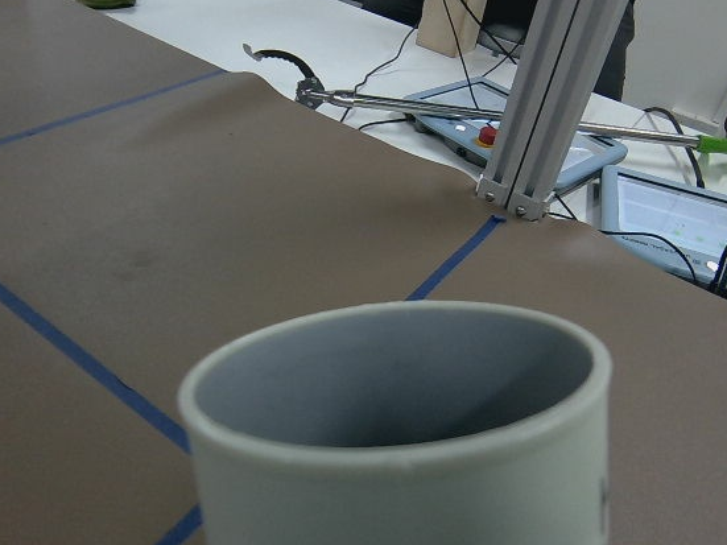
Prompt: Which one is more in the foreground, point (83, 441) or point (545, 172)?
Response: point (83, 441)

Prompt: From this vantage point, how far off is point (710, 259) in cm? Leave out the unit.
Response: 71.9

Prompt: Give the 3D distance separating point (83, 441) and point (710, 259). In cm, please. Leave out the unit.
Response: 69.0

